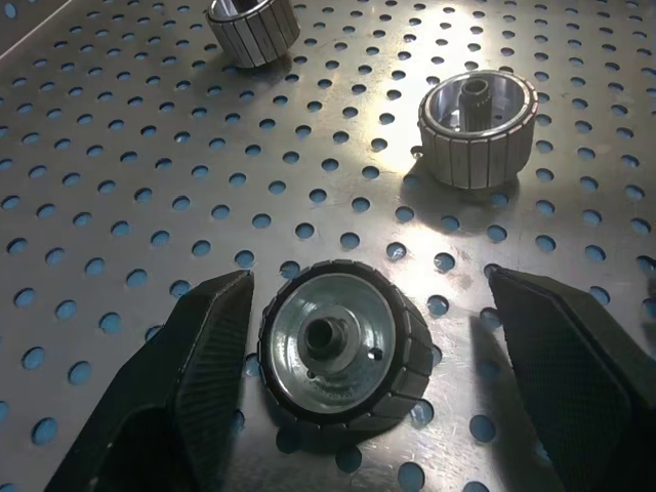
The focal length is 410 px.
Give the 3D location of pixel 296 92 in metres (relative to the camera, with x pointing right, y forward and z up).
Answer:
(-0.014, 0.169, 0.066)

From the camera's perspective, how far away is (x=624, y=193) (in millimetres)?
134

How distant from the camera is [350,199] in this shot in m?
0.14

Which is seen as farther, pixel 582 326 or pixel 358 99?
pixel 358 99

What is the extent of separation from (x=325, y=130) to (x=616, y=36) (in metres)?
0.15

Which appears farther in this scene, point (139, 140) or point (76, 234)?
point (139, 140)

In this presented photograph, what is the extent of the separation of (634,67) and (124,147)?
21.6cm

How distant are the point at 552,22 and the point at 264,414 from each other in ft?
0.71

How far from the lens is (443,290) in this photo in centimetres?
11.7

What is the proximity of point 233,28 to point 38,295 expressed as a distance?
4.83 inches

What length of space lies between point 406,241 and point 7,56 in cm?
21.3

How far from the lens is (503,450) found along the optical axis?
3.71 inches

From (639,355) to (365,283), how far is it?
0.161 ft

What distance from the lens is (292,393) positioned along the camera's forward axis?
0.08m

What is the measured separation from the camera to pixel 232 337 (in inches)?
3.58

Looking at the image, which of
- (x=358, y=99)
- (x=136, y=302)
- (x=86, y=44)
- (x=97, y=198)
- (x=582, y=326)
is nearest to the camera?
(x=582, y=326)

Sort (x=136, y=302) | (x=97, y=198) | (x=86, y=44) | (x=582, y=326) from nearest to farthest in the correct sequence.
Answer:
(x=582, y=326)
(x=136, y=302)
(x=97, y=198)
(x=86, y=44)

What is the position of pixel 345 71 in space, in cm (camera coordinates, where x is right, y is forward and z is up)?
(0.7, 17.6, 7.8)

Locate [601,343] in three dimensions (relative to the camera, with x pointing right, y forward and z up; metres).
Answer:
(0.044, 0.064, -0.015)

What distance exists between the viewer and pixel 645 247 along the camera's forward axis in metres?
0.12

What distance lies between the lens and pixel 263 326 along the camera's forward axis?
0.09 meters

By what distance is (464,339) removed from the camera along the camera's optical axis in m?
0.11

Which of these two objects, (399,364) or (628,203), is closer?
(399,364)
